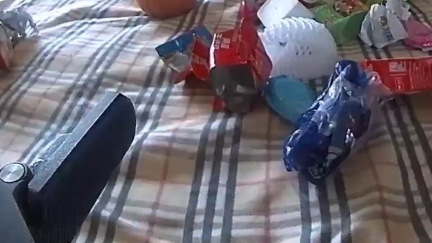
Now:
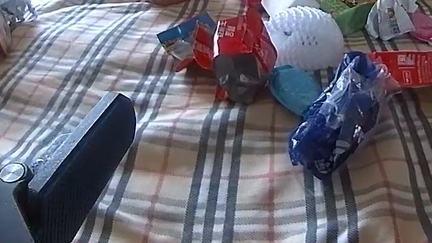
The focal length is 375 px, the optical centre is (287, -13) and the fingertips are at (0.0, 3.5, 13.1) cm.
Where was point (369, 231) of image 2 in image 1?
[361, 233]
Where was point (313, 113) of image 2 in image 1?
[306, 120]
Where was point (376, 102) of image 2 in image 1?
[366, 108]
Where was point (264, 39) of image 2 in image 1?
[259, 50]
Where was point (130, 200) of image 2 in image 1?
[132, 207]
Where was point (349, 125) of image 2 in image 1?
[341, 131]
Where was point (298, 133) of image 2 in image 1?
[292, 140]
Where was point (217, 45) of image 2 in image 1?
[213, 56]
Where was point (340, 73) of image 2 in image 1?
[332, 82]
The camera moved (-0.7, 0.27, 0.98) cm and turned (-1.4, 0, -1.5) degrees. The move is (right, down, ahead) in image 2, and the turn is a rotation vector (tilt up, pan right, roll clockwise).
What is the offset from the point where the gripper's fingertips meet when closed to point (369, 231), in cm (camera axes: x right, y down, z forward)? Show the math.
Match in image 1: (361, 233)
Lens distortion: too large to triangulate
Estimated depth ≈ 18.5 cm
Right of the camera ≈ 4.9 cm
Down from the camera ≈ 14.5 cm
Offset = (right, down, depth) - fingertips = (4.9, 14.5, 18.5) - (0.0, 3.5, 13.1) = (4.9, 11.0, 5.4) cm
Between the fingers? no
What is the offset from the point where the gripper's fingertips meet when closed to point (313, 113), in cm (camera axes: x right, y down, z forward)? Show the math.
Match in image 1: (306, 120)
Lens distortion: too large to triangulate
Estimated depth ≈ 24.8 cm
Right of the camera ≈ 1.8 cm
Down from the camera ≈ 8.7 cm
Offset = (right, down, depth) - fingertips = (1.8, 8.7, 24.8) - (0.0, 3.5, 13.1) = (1.8, 5.2, 11.7) cm
Between the fingers? no
